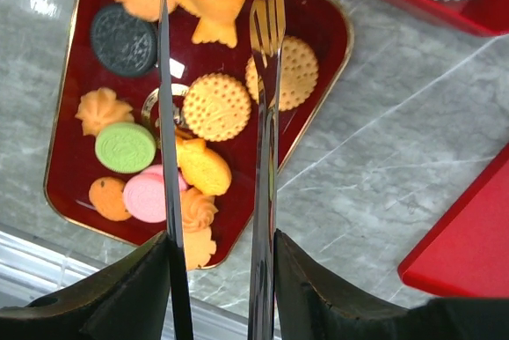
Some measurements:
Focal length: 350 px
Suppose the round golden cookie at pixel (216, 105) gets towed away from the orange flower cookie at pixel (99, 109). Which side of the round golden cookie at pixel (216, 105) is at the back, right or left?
left

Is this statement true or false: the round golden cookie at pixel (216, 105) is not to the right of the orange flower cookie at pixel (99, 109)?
false

